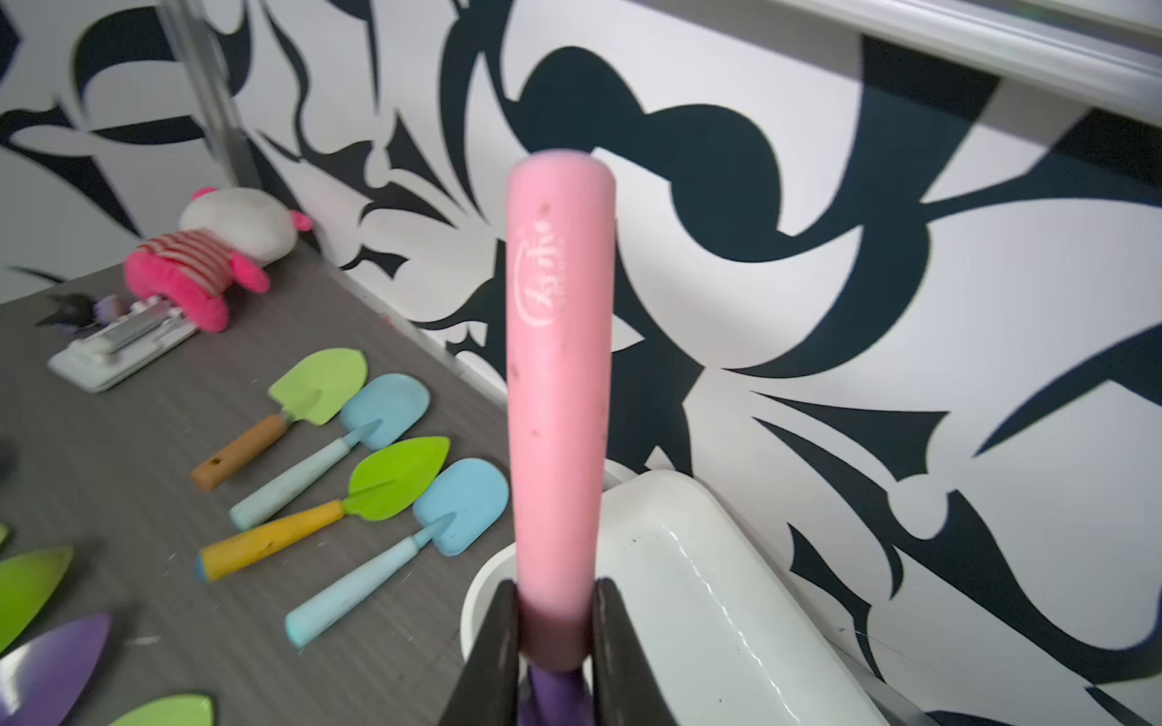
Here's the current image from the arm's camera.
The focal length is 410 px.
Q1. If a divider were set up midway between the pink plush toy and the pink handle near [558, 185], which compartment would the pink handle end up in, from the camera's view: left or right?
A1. Right

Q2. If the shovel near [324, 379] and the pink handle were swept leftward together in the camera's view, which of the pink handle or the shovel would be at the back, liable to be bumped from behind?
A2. The pink handle

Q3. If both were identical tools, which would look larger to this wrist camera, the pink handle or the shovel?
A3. The pink handle

